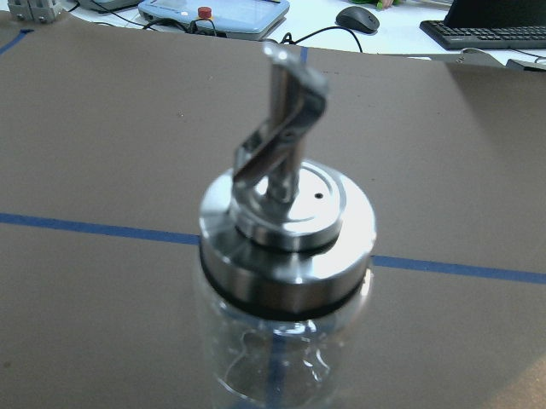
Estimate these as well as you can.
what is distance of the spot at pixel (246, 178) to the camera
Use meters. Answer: 0.108 meters
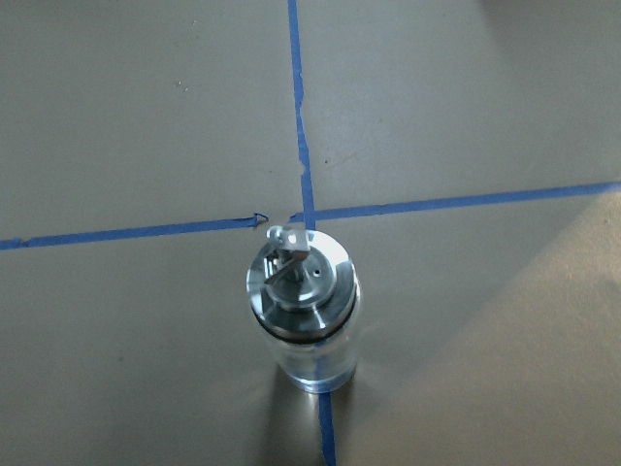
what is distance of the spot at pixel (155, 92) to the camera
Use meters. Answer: 0.483 meters
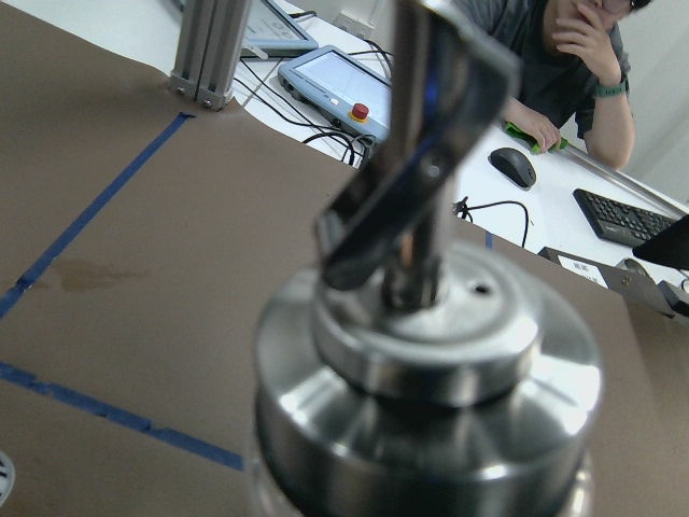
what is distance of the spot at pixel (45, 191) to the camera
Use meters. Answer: 0.424 meters
